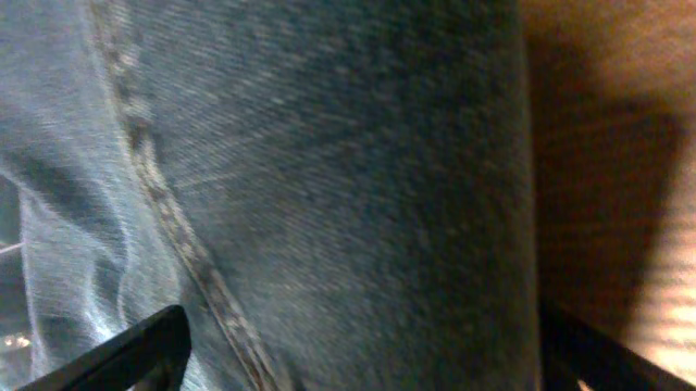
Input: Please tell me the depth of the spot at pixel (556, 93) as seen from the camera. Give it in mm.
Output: I'd say 83 millimetres.
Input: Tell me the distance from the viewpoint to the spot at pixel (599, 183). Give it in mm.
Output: The camera is 82 millimetres from the spot at pixel (599, 183).
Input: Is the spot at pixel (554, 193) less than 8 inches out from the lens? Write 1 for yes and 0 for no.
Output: 1
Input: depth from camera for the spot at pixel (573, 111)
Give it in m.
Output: About 0.082 metres.
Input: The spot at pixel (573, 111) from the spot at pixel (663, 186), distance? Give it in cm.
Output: About 2.5 centimetres.
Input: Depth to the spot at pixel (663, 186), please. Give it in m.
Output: About 0.076 metres.
